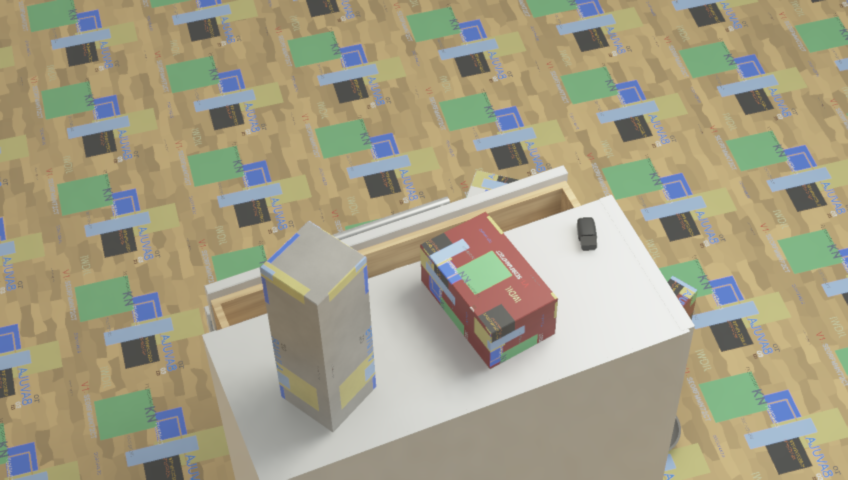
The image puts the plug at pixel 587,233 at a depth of 1.66 m.
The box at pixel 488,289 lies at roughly 1.56 m from the camera.
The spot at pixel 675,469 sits 2.04 m from the camera.
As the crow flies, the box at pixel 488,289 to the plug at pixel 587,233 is 0.16 m.
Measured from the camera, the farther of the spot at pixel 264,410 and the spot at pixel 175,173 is the spot at pixel 175,173.
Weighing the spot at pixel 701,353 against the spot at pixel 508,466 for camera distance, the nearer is the spot at pixel 508,466.
